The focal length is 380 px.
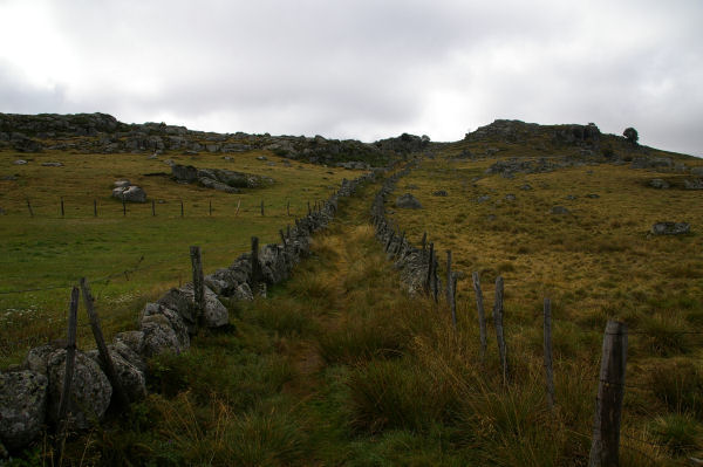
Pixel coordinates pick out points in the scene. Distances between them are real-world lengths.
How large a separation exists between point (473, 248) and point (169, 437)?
18697 mm

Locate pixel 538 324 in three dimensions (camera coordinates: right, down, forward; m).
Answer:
(4.70, 2.30, 9.52)

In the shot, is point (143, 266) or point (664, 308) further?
point (143, 266)

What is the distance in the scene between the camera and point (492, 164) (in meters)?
77.4

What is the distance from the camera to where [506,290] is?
13312 mm

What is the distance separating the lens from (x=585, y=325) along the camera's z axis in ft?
32.5

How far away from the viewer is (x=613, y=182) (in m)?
48.7

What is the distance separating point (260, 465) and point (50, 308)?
8147 mm

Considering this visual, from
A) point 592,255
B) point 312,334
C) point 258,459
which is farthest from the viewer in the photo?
point 592,255

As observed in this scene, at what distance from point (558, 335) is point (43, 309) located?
1174 centimetres

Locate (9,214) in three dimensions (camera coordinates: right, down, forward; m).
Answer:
(-25.54, -1.40, 28.31)

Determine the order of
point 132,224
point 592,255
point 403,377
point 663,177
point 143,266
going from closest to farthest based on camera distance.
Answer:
point 403,377, point 143,266, point 592,255, point 132,224, point 663,177

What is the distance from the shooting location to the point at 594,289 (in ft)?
42.5

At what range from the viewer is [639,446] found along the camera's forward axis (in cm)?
387

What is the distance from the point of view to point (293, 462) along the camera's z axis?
4781mm

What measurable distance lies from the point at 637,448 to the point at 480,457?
1502 mm

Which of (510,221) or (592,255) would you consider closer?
(592,255)

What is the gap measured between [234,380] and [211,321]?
211cm

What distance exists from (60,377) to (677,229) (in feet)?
91.8

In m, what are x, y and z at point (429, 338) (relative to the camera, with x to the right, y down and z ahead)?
(1.37, 1.86, 6.66)

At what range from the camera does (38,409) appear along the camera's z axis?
3967 millimetres

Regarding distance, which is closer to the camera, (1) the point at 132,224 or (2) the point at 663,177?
(1) the point at 132,224

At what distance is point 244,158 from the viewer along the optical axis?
254ft
